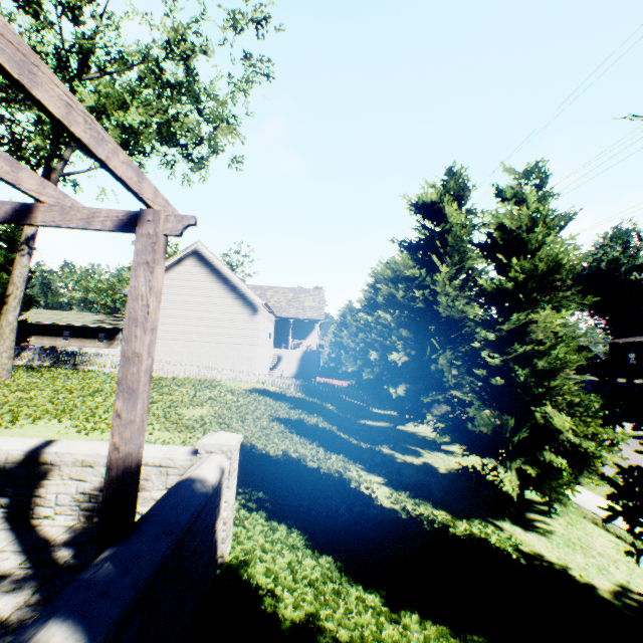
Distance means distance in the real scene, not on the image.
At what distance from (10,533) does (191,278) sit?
2348 cm

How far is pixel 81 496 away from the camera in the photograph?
146 inches

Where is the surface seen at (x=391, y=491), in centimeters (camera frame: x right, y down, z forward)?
(181, 441, 833)

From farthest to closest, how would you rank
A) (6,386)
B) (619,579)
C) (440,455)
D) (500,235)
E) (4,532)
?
(6,386) > (440,455) > (500,235) > (619,579) > (4,532)

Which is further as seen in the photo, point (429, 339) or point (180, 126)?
point (180, 126)

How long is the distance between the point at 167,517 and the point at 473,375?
27.1ft

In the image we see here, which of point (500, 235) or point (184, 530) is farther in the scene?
point (500, 235)

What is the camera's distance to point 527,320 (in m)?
7.99

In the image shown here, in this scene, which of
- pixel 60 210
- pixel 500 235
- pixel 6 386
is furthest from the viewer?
pixel 6 386

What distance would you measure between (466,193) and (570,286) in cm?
5411

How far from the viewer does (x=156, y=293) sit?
7.68 feet

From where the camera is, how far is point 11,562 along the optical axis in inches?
116

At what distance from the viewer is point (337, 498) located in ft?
22.7

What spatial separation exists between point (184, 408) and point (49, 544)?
9.57 metres

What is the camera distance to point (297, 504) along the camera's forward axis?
19.9ft

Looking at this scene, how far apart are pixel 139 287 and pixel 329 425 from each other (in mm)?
12882

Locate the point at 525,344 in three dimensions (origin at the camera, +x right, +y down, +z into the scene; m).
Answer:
(5.35, 0.59, 8.41)

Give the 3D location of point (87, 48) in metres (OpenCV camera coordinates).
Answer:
(-9.69, -11.31, 13.34)

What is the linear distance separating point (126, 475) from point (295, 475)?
6.22 m

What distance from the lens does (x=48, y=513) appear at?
366cm

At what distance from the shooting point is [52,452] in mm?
3709

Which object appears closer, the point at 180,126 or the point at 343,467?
the point at 343,467

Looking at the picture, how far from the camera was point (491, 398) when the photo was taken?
8.77 metres
